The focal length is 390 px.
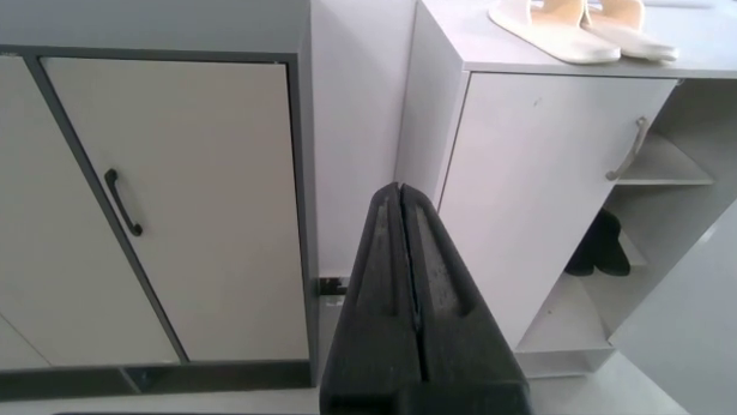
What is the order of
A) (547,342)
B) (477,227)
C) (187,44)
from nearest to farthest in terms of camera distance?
(187,44)
(477,227)
(547,342)

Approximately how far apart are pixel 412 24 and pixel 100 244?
62.0 cm

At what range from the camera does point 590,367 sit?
0.94 meters

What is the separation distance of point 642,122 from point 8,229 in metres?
0.90

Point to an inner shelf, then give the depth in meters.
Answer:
(663, 167), 0.675 meters

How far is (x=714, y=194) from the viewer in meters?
0.65

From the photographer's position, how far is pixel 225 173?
1.712 ft

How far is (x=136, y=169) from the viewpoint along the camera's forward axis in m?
0.51

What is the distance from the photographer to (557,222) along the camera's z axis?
0.63 m

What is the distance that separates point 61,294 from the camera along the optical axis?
0.65 m

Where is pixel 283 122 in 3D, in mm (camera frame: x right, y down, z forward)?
(-106, -105, 486)

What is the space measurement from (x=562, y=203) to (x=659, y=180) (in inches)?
7.53

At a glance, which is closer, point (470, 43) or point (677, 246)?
point (470, 43)

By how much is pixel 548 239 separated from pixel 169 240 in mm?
598

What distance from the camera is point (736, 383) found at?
0.67 metres

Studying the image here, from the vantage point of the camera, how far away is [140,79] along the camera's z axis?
43.8cm

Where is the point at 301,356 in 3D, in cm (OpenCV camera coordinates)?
(-13.9, 31.0, 80.5)

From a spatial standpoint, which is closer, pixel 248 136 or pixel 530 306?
pixel 248 136
